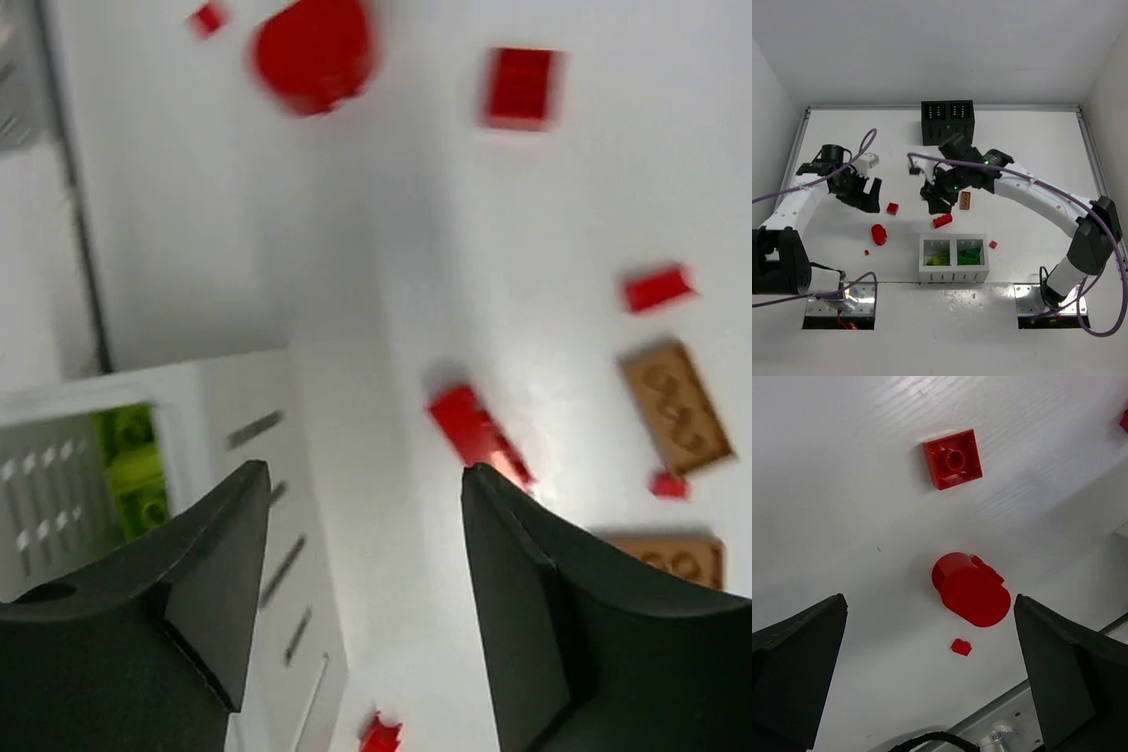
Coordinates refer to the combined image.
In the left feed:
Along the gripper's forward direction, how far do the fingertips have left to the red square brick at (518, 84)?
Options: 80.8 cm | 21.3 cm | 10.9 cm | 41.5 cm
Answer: 21.3 cm
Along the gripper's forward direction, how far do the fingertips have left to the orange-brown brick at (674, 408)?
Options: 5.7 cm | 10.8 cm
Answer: 10.8 cm
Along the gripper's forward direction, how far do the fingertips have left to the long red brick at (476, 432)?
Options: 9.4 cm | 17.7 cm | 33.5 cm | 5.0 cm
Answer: 9.4 cm
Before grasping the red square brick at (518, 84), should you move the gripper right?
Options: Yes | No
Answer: Yes
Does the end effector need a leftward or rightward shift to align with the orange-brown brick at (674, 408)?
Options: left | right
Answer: right
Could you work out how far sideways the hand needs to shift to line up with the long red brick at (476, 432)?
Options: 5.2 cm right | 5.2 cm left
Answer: 5.2 cm right
